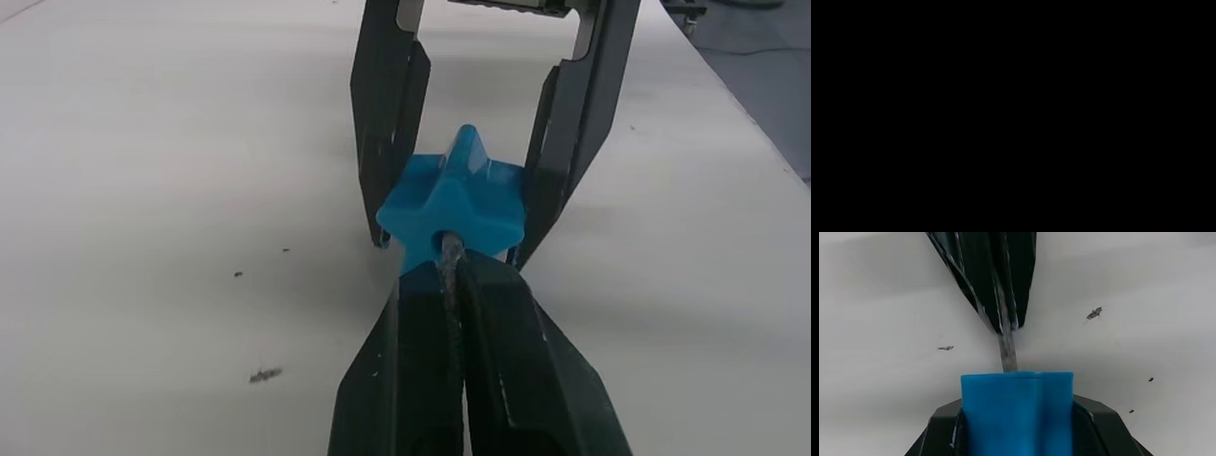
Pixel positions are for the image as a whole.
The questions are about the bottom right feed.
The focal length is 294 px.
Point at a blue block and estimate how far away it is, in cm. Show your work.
Location: (1018, 424)
Edge pixels: (967, 428), (1071, 428)
Span in the image = 1071 - 967 = 104 px
Actual span: about 2.9 cm
Depth = focal length * actual span / span in the image = 294 * 2.9 / 104 = 8.2 cm
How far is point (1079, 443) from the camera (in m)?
0.079
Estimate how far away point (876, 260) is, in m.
0.113
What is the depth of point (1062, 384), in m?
0.083
